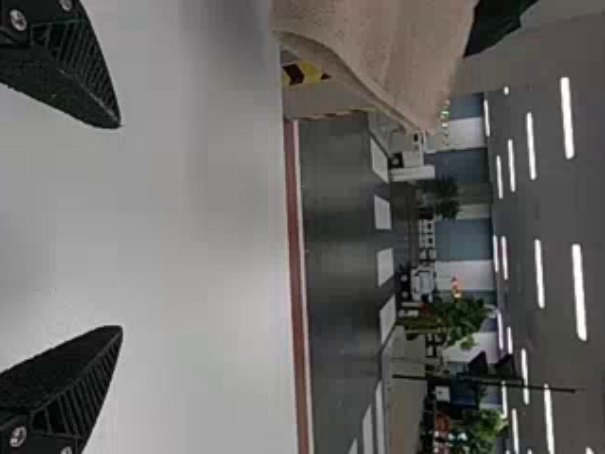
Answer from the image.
Taking 0.6 m as the threshold, is the point at x=210, y=137 beyond it from the camera?
1. No
2. Yes
1

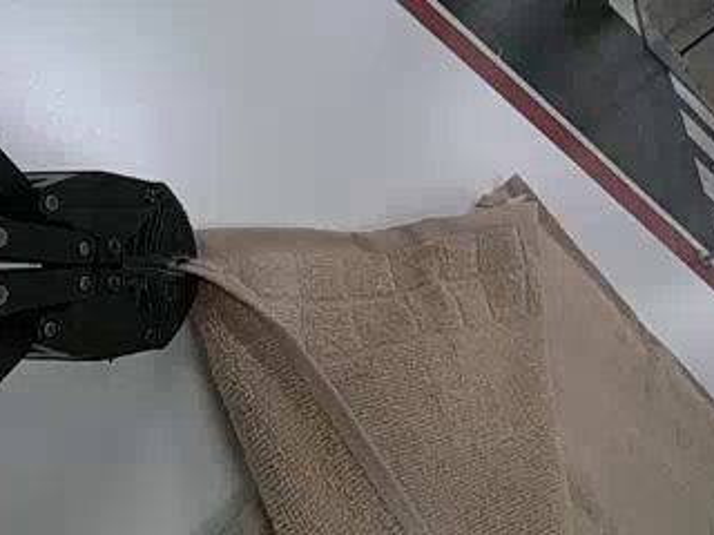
Taking 0.5 m as the threshold, is the towel at x=422, y=368 beyond it from the camera?
1. No
2. Yes
1

